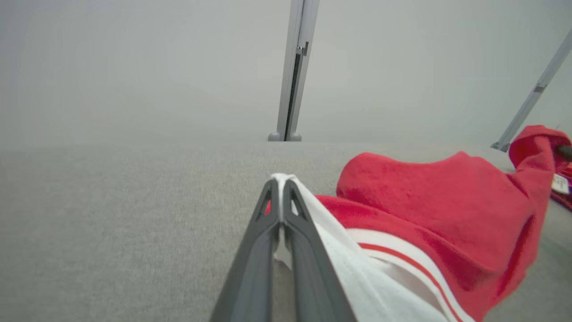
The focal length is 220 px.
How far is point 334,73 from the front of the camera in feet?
2.138

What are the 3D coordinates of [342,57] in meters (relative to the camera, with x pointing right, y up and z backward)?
(0.161, 0.330, -0.629)

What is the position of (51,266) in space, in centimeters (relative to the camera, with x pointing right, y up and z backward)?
(-17.6, -7.2, -15.1)

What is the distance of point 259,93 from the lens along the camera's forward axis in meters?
0.640

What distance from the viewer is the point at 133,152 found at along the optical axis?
30.2cm

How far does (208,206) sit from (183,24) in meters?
0.504

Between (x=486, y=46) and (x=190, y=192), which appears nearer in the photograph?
(x=190, y=192)

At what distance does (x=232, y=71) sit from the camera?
0.588 metres

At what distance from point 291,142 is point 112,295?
0.996 ft

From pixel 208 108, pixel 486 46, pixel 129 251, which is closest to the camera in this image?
pixel 129 251

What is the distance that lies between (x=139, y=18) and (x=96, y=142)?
364mm

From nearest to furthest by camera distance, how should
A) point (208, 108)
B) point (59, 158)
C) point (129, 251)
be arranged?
1. point (129, 251)
2. point (59, 158)
3. point (208, 108)

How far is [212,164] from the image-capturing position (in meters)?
0.293

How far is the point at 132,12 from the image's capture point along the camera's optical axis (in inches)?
18.46

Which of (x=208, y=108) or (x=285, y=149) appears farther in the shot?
(x=208, y=108)

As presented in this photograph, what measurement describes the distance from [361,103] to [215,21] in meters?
0.490

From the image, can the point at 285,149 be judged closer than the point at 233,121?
Yes

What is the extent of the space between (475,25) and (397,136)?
0.409 meters

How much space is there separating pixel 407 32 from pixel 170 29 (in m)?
0.645

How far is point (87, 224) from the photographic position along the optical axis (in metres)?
0.186

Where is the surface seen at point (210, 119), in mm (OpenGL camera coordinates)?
(-228, 151, -647)

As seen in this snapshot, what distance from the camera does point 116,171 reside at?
260 mm

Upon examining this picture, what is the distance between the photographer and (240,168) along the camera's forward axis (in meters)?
0.290
